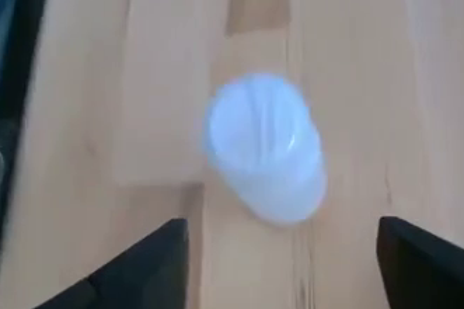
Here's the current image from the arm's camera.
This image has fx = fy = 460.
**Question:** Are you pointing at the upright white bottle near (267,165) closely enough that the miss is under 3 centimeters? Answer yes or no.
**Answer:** Yes

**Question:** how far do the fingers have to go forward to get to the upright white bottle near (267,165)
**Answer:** 1.8 centimeters

